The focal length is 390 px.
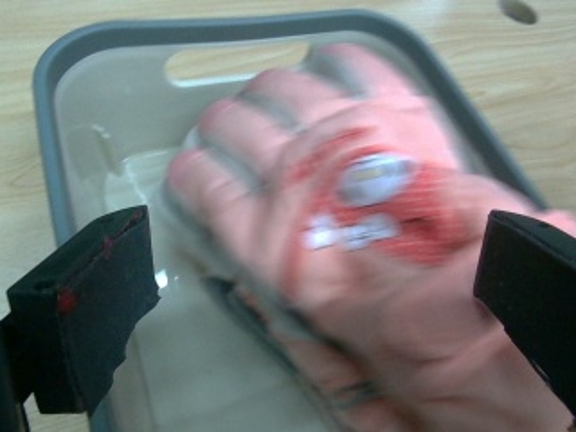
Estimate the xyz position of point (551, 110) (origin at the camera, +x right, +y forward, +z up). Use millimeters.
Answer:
(245, 366, 98)

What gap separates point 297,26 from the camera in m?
0.20

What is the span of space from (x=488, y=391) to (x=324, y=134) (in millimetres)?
88

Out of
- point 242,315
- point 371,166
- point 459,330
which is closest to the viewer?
point 459,330

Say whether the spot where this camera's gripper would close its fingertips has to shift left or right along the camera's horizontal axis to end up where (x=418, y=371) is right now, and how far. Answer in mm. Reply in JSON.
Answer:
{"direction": "right", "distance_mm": 28}

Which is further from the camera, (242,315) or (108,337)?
(242,315)

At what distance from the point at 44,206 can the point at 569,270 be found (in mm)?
237

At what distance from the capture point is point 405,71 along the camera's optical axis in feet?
0.75

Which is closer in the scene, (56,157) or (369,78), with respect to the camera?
(56,157)

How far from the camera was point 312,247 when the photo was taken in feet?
0.41

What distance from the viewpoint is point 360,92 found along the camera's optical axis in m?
0.16

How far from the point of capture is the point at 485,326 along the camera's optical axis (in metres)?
0.10

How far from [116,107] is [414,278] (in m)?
0.17

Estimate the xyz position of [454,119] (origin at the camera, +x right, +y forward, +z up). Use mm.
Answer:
(88, 208, 51)

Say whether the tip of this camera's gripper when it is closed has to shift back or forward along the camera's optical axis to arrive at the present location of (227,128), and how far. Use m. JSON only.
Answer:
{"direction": "forward", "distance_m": 0.047}

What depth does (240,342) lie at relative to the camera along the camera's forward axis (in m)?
0.20

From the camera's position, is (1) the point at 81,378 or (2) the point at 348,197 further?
(2) the point at 348,197

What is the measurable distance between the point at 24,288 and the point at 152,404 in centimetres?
14.3

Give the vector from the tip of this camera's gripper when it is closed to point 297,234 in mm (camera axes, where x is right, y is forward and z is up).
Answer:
(-4, 11, 2)

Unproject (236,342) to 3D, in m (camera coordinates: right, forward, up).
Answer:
(-0.027, 0.201, -0.066)

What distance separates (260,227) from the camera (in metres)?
0.14

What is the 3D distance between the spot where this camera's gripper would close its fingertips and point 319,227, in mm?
13

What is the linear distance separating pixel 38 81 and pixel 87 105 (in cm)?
3.4

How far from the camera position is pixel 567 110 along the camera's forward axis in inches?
14.62

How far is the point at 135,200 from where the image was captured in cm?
22.7

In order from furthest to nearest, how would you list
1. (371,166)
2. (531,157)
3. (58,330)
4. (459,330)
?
(531,157) → (371,166) → (459,330) → (58,330)

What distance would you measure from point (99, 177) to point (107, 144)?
0.063 feet
